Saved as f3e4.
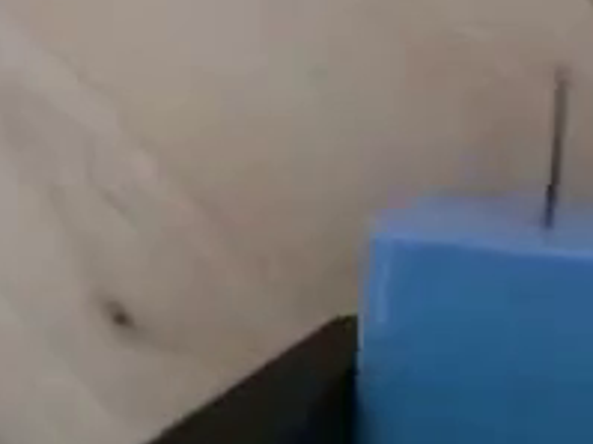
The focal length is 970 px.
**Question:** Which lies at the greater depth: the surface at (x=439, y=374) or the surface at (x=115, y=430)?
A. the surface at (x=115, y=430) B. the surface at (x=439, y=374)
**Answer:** A

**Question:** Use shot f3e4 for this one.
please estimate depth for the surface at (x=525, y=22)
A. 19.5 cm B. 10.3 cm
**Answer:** B

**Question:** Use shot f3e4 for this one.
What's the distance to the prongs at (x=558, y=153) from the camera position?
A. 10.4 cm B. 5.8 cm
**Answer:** A

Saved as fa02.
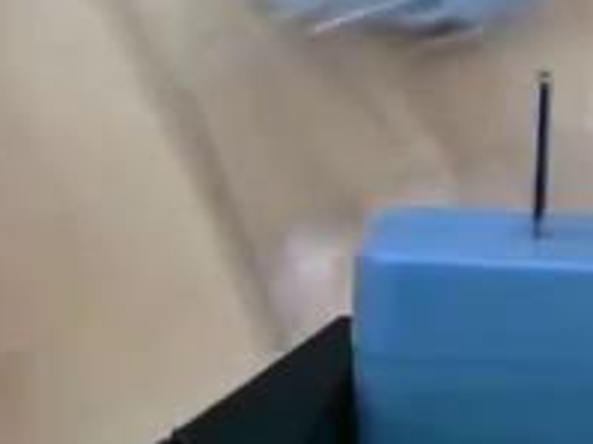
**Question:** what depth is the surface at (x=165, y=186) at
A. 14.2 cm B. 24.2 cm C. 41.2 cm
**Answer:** C

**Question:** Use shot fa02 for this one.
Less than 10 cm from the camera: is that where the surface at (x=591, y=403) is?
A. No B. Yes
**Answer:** B

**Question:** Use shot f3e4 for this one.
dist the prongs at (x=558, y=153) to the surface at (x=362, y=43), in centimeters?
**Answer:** 2.5 cm

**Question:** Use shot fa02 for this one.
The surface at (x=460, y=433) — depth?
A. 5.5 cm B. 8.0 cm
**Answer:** B

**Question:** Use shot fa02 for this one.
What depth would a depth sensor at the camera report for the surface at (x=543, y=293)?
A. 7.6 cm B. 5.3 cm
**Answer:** A

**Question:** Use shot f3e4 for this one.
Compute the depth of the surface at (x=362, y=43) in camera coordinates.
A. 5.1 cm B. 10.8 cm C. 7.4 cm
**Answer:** B

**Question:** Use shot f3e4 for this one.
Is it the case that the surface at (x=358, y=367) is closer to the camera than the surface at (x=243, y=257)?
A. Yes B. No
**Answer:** A

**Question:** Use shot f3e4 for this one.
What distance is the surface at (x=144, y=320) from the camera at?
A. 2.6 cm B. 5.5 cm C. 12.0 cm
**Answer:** C

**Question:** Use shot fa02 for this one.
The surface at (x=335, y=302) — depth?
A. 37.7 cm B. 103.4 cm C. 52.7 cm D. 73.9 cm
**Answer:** A

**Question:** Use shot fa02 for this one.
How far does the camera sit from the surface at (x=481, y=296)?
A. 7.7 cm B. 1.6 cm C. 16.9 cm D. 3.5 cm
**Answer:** A

